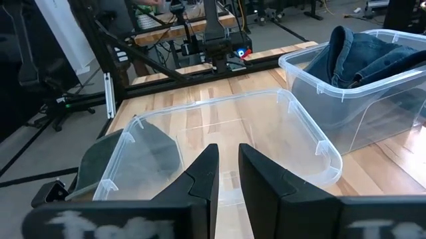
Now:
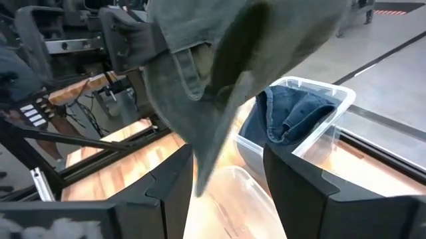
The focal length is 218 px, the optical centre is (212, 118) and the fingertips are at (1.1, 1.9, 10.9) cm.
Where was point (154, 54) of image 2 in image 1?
out of view
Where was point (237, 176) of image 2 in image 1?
[281, 98]
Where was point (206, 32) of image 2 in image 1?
out of view
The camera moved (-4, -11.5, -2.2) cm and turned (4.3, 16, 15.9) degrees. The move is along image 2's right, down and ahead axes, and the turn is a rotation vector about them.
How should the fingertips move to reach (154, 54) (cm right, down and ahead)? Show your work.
In image 1: out of view, so can't triangulate
Estimated depth: about 20.6 cm
Right of the camera = (x - centre x) * depth / focal length = (154 - 212) * 20.6 / 218 = -5.5 cm
Down from the camera = (y - centre y) * depth / focal length = (54 - 118) * 20.6 / 218 = -6.0 cm
Offset = (right, down, depth) - fingertips = (-5.5, -6.0, 20.6) - (1.1, 1.9, 10.9) = (-6.6, -7.9, 9.7) cm
Would closing now pinch that exact spot? no
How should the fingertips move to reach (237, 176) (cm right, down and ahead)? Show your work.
In image 1: (281, 98)
Lens distortion: small
With the camera's turn undone = (281, 98) rotated by (-4.3, -16, -15.9) degrees = (213, 106)
Shift in y = 106 - 176 = -70 px
Pixels from centre = 106 - 118 = -12 px
Depth = (focal length * move down - pixels from centre * move ahead) / shift = (218 * (-11.5) - (-12) * (-2.2)) / (-70) = (-2507 - 26.4) / (-70) = -2533.4 / (-70) = 36.2 cm
Right of the camera: about 4.3 cm
Down from the camera: about 9.8 cm
Offset = (right, down, depth) - fingertips = (4.3, 9.8, 36.2) - (1.1, 1.9, 10.9) = (3.2, 7.9, 25.3) cm
Would closing now pinch that exact spot? no
